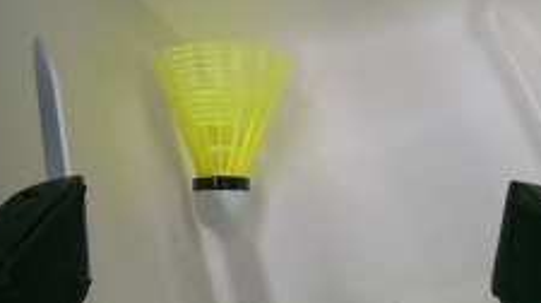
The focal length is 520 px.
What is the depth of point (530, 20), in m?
0.277
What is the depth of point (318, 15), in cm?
27.2
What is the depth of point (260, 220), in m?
0.255
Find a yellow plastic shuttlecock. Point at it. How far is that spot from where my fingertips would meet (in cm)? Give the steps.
Where the fingertips would meet: at (281, 196), depth: about 11.2 cm
Yellow plastic shuttlecock: at (224, 75), depth: about 22.6 cm
Ahead = object depth - fingertip depth = 22.6 - 11.2 = 11.4 cm
Right of the fingertips: about -1.5 cm
Down from the fingertips: about -4.5 cm
Straight-line distance = sqrt(ahead^2 + right^2 + down^2) = sqrt(11.4^2 + (-1.5)^2 + (-4.5)^2) = 12.3 cm
